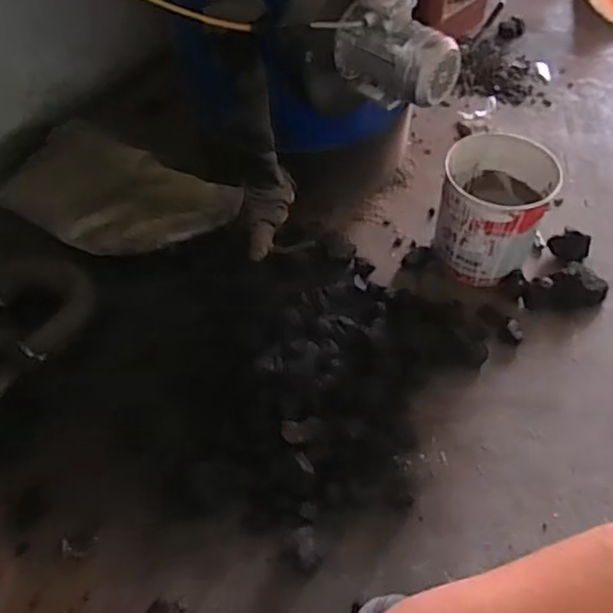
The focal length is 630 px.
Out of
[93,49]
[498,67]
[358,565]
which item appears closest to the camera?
[358,565]

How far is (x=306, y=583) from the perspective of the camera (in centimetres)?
133.8

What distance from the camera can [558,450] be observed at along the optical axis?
60.44 inches

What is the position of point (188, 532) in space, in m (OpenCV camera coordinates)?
(-0.273, 0.523, 1.446)

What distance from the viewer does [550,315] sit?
1768mm

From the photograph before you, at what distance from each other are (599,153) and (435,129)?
1.953 ft

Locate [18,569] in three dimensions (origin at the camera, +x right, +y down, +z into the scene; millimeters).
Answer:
(-632, 578, 1374)

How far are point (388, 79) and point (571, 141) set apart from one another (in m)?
1.35

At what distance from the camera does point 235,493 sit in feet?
4.81

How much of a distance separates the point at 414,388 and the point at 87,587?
90.7 cm

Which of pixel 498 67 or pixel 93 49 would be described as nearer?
pixel 93 49

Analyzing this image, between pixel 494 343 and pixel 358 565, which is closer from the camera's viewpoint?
pixel 358 565

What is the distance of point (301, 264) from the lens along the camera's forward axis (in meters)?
1.82

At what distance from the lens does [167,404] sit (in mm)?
1587

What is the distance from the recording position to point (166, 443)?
154.2 centimetres

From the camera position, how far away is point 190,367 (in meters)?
1.65

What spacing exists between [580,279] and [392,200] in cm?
62.9

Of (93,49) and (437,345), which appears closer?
(437,345)

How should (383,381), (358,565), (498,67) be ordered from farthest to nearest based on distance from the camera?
(498,67)
(383,381)
(358,565)

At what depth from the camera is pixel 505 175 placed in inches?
72.76

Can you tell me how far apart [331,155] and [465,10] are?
53.6 cm

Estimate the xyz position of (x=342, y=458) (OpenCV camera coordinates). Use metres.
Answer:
(0.088, 0.365, 1.499)

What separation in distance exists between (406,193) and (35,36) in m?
1.34
